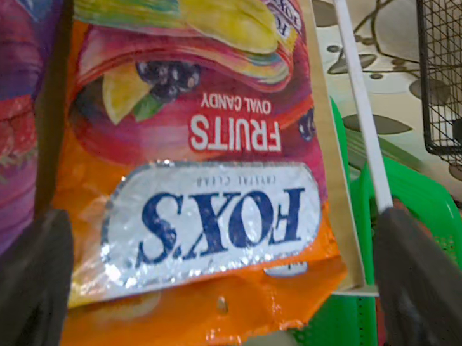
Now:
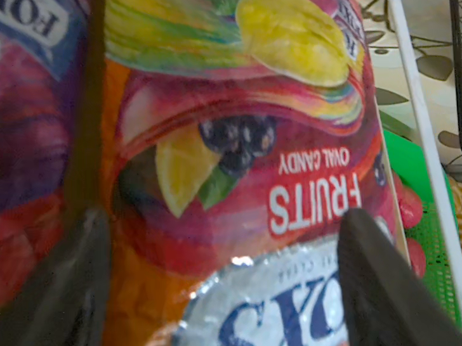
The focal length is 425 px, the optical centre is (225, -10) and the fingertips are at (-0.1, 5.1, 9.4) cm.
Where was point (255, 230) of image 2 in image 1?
[177, 143]
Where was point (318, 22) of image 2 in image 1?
[249, 5]
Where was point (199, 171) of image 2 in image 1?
[134, 95]
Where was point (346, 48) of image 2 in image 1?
[276, 28]
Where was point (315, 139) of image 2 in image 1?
[238, 88]
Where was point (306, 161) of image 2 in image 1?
[227, 102]
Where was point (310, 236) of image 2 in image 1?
[226, 157]
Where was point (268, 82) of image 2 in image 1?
[197, 40]
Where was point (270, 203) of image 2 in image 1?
[191, 125]
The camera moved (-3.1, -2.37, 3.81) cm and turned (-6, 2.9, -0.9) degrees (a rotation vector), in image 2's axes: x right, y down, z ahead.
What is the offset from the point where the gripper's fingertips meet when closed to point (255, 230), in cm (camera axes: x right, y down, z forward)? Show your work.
In image 1: (177, 143)
Lens distortion: small
Corrected for the turn = (177, 143) rotated by (6, -2.9, 0.9) degrees = (155, 94)
Parallax in y = 94 - 230 = -136 px
Pixels from centre = 94 - (-10) = 104 px
Depth = (focal length * move down - pixels from centre * move ahead) / parallax = (425 * (-2.37) - 104 * 3.81) / (-136) = (-1007.25 - 396.24) / (-136) = -1403.49 / (-136) = 10.3 cm
Right of the camera ≈ 0.7 cm
Down from the camera ≈ 5.4 cm
Offset = (right, down, depth) - fingertips = (0.7, 5.4, 10.3) - (-0.1, 5.1, 9.4) = (0.8, 0.3, 0.9) cm
Between the fingers? maybe
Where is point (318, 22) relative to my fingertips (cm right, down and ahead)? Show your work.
In image 1: (249, 5)
Lens distortion: small
Corrected for the turn = (249, 5) rotated by (6, -2.9, 0.9) degrees = (228, -39)
Parallax in x = 228 - 318 = -90 px
Pixels from centre = 228 - 225 = 3 px
Depth = (focal length * move right - pixels from centre * move ahead) / parallax = (425 * (-3.1) - 3 * 3.81) / (-90) = (-1317.5 - 11.43) / (-90) = -1328.93 / (-90) = 14.8 cm
Right of the camera = (x - centre x) * depth / focal length = (318 - 225) * 14.8 / 425 = 3.2 cm
Down from the camera = (y - centre y) * depth / focal length = (22 - (-10)) * 14.8 / 425 = 1.1 cm
Offset = (right, down, depth) - fingertips = (3.2, 1.1, 14.8) - (-0.1, 5.1, 9.4) = (3.3, -4.0, 5.4) cm
Between the fingers? no
